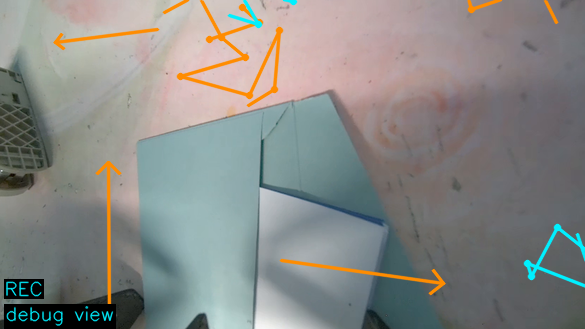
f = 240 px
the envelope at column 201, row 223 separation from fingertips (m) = 0.070
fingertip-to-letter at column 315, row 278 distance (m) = 0.025
